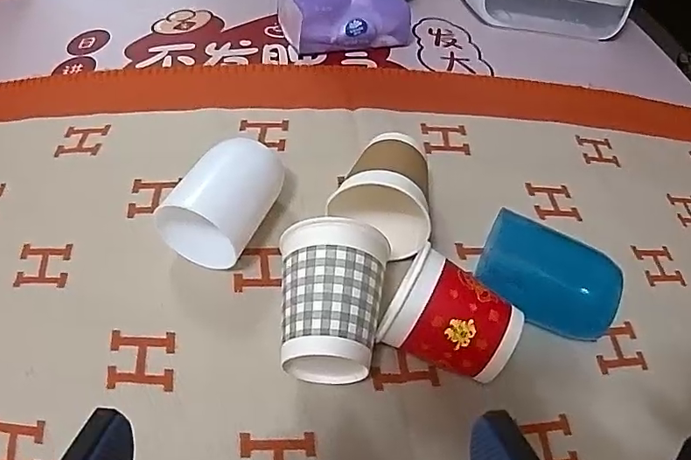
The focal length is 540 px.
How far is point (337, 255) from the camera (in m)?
0.329
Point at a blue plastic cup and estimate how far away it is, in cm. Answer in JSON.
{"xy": [550, 274], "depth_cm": 34.2}
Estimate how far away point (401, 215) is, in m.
0.380
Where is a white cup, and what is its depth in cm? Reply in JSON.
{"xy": [222, 214], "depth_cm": 36.8}
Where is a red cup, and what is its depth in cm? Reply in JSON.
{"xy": [454, 322], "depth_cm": 31.4}
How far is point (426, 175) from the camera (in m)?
0.406
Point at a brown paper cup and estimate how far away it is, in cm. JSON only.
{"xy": [388, 191], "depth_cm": 36.7}
